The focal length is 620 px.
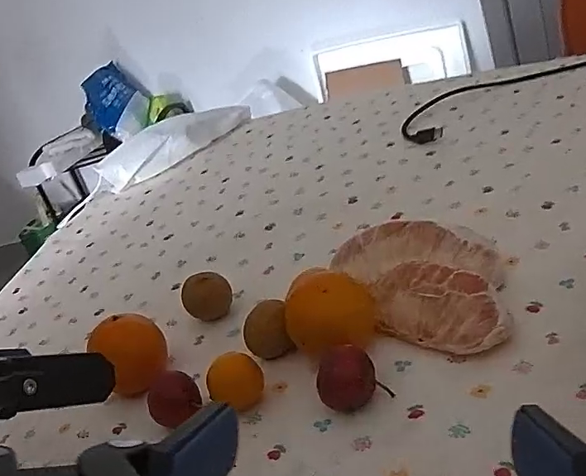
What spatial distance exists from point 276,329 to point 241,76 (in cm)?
178.0

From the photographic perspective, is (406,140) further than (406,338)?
Yes

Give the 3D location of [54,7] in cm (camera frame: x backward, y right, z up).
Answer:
(-200.6, -87.8, 82.5)

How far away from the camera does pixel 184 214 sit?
1.558ft

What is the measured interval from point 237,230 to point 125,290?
86 mm

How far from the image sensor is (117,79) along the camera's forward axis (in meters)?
1.98

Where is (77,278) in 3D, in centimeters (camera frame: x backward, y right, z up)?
(-44.4, -16.3, -2.9)

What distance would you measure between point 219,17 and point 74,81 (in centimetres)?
65.2

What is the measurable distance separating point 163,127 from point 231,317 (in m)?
0.33

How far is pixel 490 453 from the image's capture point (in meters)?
0.19

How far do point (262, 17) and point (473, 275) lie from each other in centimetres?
173.3

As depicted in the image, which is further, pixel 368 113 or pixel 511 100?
pixel 368 113

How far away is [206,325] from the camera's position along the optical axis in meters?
0.33

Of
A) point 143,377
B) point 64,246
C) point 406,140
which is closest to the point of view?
point 143,377

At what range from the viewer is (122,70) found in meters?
2.06

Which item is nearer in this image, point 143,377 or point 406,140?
point 143,377

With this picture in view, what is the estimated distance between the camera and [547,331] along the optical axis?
0.764ft

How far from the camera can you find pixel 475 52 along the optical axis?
5.516 feet

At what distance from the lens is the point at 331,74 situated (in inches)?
71.28

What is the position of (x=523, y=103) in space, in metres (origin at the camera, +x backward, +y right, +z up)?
(-0.450, 0.177, 0.106)

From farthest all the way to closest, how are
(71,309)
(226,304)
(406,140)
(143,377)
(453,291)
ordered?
(406,140)
(71,309)
(226,304)
(143,377)
(453,291)

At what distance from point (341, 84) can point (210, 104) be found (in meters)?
0.48

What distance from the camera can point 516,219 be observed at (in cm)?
31.2
